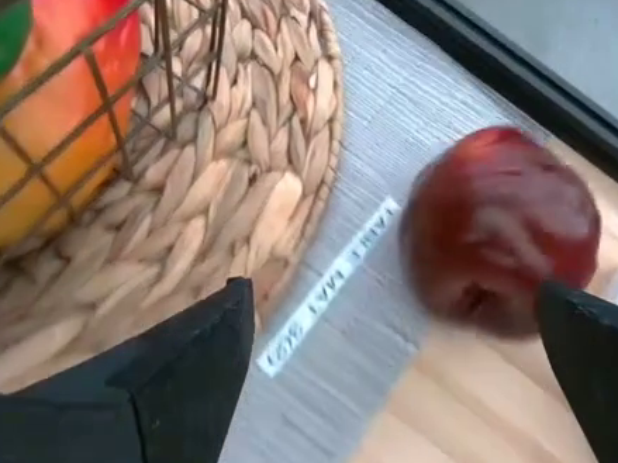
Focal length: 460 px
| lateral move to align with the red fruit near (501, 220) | 4.2 cm to the right |
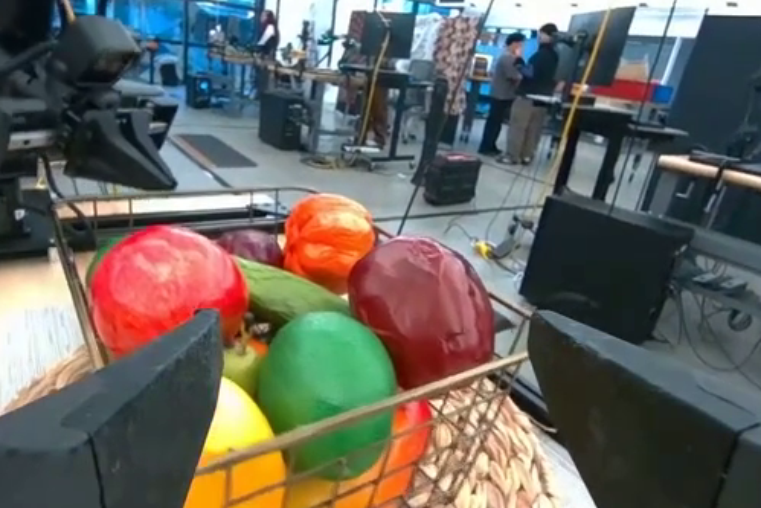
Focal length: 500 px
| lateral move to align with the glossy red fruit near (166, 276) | 9.6 cm to the left |
